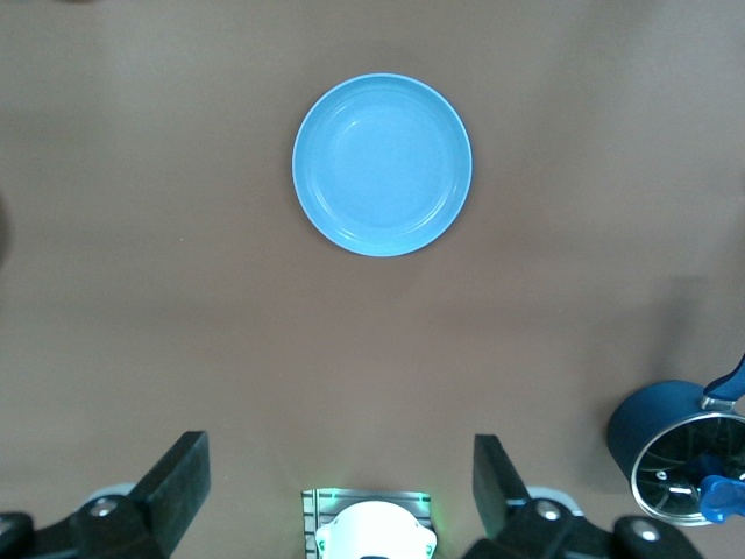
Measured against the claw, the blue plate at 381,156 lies right.
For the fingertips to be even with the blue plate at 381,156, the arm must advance 37.0 cm.
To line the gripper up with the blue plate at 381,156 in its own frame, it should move 2.1 cm right and 16.0 cm up.
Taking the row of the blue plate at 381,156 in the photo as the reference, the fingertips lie below it.
